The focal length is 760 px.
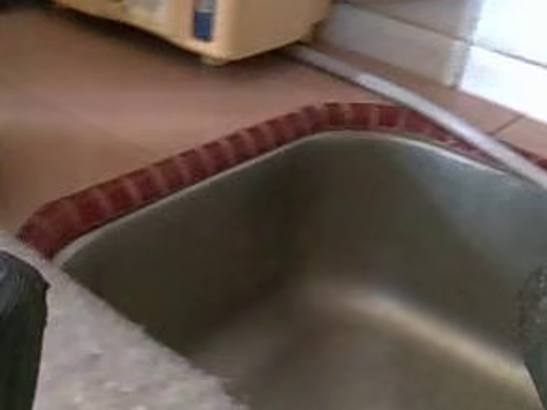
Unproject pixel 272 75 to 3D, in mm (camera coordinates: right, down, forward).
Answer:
(-2, -94, 555)

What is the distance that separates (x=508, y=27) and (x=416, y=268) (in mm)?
186

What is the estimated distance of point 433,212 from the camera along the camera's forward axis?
0.521 meters

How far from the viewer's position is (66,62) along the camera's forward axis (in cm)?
52.3

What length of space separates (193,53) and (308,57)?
8.7cm

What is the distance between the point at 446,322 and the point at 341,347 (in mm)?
78

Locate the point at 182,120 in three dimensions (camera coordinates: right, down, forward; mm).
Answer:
(-57, -52, 467)

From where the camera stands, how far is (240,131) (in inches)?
18.32

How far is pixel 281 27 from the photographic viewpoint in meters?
0.540

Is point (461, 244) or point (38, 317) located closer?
point (38, 317)

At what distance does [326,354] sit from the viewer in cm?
53.4

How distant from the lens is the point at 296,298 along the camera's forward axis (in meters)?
0.549

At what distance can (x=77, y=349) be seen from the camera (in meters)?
0.239

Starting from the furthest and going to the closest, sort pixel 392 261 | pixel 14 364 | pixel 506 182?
1. pixel 392 261
2. pixel 506 182
3. pixel 14 364

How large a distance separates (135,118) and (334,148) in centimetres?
13.8

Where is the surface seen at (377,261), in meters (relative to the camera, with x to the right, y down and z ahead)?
(0.075, 0.042, 0.553)

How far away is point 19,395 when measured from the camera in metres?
0.088

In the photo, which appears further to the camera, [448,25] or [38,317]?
[448,25]

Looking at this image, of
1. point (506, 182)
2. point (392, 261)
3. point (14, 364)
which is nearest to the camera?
point (14, 364)

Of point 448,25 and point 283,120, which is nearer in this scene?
point 283,120

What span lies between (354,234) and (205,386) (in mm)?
324

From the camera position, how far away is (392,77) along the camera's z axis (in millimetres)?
588

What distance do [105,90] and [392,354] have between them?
27.2cm
